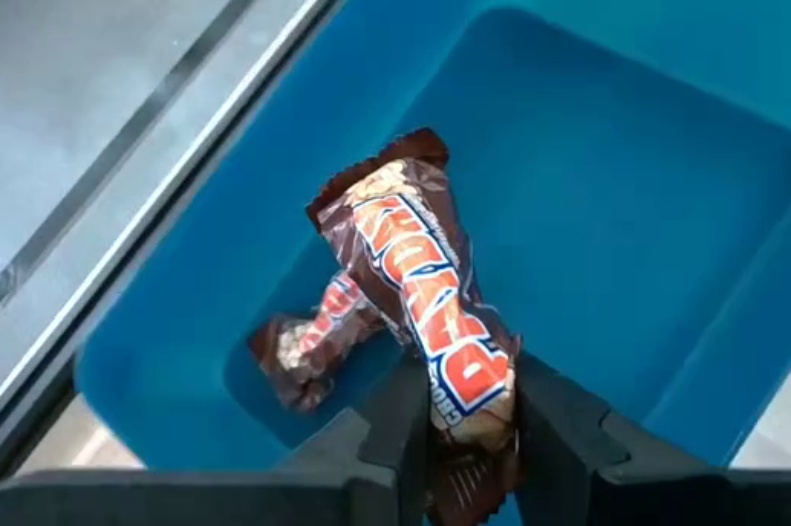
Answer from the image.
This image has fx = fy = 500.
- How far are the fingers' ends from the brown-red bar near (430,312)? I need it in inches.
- Around 0.9 in to the brown-red bar near (430,312).
